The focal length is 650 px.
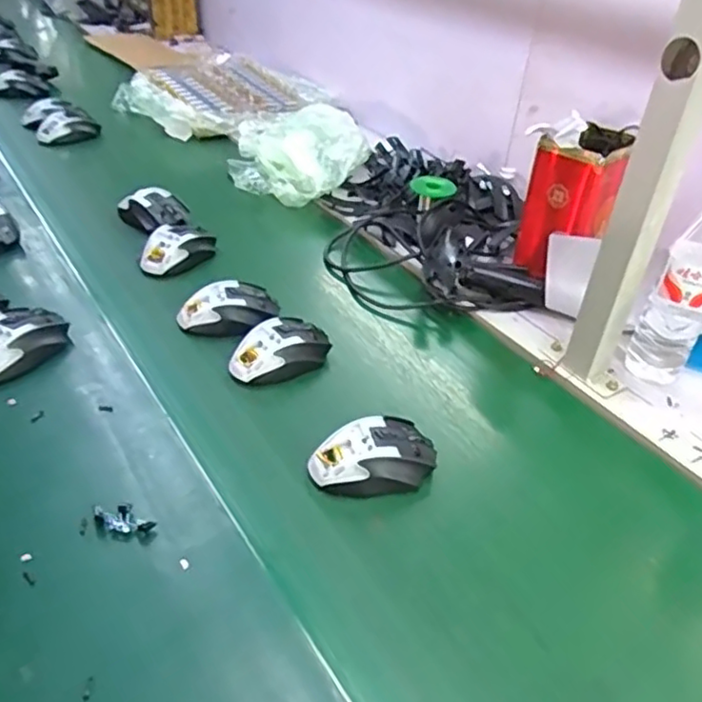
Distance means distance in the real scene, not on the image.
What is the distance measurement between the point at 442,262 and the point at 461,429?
26.3 cm

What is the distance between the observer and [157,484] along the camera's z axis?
574 mm

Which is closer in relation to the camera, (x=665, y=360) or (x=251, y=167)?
(x=665, y=360)

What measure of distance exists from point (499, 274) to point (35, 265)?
0.601 m

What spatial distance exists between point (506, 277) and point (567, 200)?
120mm

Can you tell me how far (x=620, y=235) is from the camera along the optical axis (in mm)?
637

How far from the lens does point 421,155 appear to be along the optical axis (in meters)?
1.207

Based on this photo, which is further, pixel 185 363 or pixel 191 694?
pixel 185 363

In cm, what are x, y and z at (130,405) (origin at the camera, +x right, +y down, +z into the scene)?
(-21.9, 5.4, 64.6)

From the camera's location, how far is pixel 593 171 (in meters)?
0.770

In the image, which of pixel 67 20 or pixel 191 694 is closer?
pixel 191 694

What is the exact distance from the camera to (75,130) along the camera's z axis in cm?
122.5

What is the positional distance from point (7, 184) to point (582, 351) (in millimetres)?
882

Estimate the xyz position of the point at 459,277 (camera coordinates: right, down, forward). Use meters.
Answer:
(0.143, -0.097, 0.851)

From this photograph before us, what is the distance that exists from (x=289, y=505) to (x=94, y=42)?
174.3 cm

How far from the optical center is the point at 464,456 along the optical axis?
0.646m

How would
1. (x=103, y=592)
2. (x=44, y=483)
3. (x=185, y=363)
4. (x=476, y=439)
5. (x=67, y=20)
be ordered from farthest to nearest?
(x=67, y=20), (x=185, y=363), (x=476, y=439), (x=44, y=483), (x=103, y=592)

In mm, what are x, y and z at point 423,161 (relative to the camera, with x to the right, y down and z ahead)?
(134, -352, 1194)

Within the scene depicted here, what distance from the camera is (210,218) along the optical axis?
1073 millimetres

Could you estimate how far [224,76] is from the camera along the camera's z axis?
1.438m

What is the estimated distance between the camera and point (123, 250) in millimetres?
889

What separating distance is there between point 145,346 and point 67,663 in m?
0.380

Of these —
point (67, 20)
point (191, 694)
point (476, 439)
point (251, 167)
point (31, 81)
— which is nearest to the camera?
point (191, 694)
